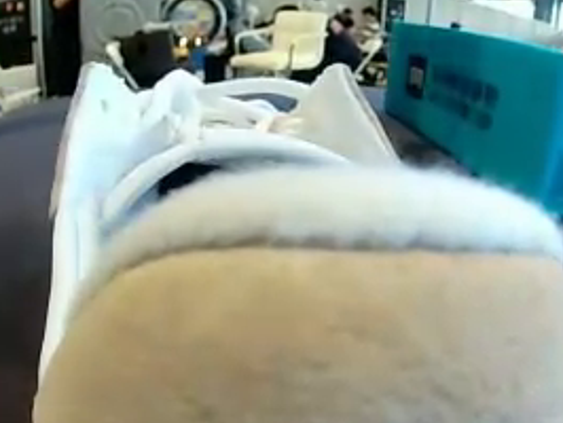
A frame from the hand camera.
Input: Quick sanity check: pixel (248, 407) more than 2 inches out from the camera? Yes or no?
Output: no
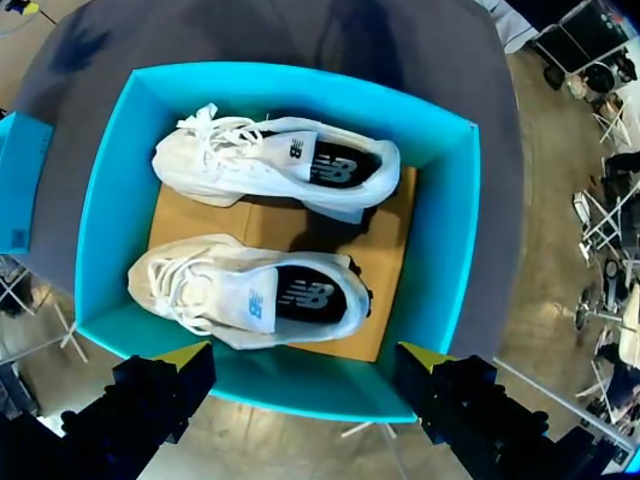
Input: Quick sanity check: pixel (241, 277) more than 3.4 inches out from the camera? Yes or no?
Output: yes
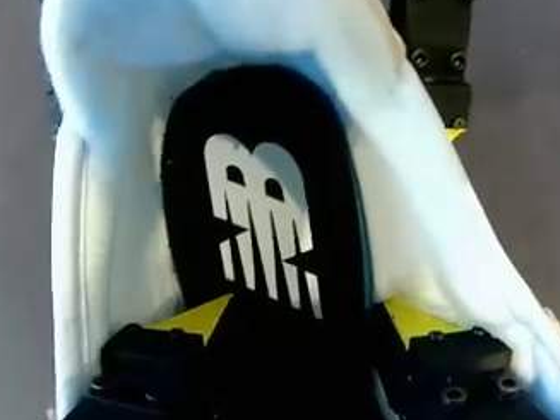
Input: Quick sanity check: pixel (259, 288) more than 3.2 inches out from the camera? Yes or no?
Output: yes
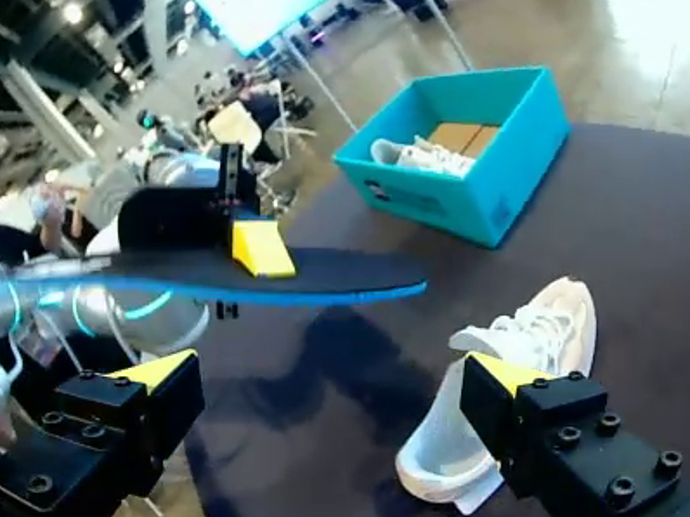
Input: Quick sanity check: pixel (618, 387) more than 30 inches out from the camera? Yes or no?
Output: no
